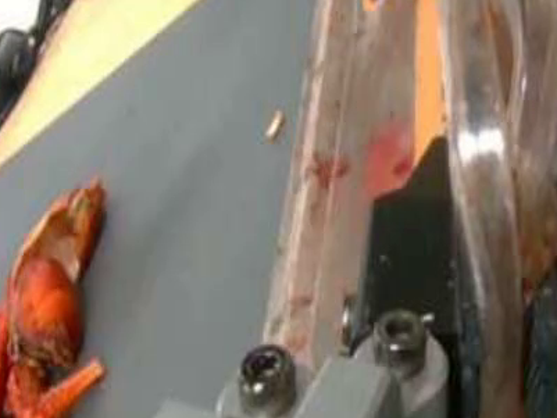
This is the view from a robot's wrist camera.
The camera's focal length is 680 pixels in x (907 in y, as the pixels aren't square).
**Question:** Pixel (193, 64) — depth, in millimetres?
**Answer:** About 367 mm.

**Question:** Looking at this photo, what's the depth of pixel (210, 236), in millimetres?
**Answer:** About 262 mm.

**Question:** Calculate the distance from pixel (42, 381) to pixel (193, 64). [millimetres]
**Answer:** About 138 mm.

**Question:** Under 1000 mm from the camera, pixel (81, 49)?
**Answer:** Yep.

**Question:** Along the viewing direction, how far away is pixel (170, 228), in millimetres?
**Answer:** About 293 mm.

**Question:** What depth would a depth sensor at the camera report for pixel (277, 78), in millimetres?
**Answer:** About 283 mm.

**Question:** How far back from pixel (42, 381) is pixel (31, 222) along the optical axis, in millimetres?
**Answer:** About 158 mm.

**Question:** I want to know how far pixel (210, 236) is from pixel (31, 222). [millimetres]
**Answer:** About 225 mm.

